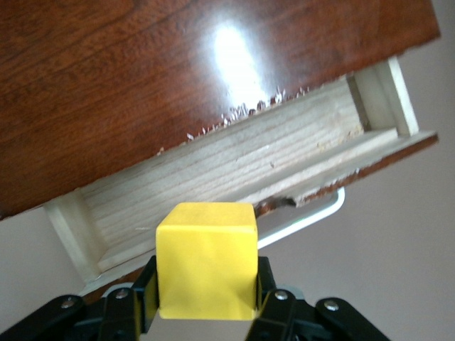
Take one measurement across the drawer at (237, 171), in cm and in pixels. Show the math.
Actual size ≈ 32.5 cm
Endpoints: (68, 252), (406, 92)
Size in pixels = √((406 - 68)² + (252 - 92)²) = 374 px
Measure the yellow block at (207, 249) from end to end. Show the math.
Actual size ≈ 6.4 cm
Endpoints: (207, 203), (207, 318)
Size in pixels = 318 - 203 = 115 px
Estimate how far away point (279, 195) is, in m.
0.244
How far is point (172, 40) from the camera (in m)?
0.183
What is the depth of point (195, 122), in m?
0.189
